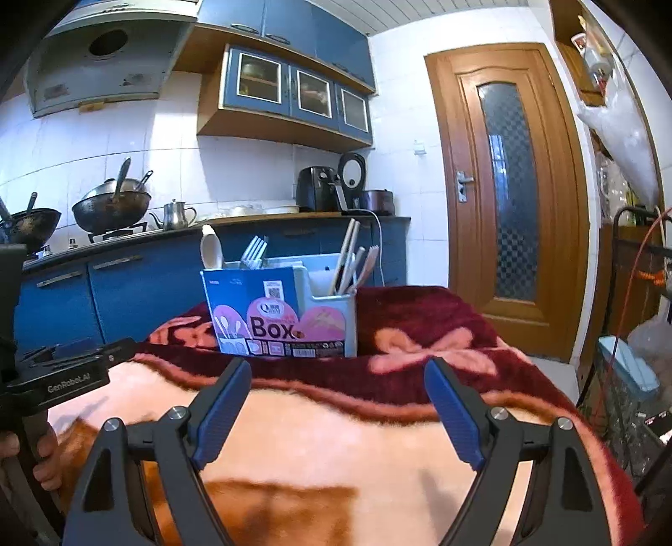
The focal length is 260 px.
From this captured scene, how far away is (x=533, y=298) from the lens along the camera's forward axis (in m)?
1.133

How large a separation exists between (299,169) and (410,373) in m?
1.565

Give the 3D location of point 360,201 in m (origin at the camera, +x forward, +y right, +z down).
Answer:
(1.477, 0.143, -0.538)

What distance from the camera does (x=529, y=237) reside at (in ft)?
3.555

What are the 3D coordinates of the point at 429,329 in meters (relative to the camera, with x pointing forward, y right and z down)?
(0.350, 0.133, 0.054)

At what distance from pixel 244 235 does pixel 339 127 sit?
100.0cm

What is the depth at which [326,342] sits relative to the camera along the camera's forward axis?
0.957 ft

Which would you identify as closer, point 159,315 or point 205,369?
point 205,369

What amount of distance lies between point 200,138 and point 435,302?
1313mm

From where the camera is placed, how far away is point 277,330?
287 millimetres

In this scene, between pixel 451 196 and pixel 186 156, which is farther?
pixel 451 196

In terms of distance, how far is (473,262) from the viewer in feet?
4.350

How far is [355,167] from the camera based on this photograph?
62.52 inches

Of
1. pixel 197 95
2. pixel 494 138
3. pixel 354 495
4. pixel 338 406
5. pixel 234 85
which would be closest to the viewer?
pixel 354 495

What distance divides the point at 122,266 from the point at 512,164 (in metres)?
1.727

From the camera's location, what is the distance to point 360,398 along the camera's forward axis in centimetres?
21.2

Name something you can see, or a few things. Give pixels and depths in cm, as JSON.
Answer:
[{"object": "spoon", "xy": [211, 252], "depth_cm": 31.1}]

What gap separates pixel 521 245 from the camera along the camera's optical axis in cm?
112.8
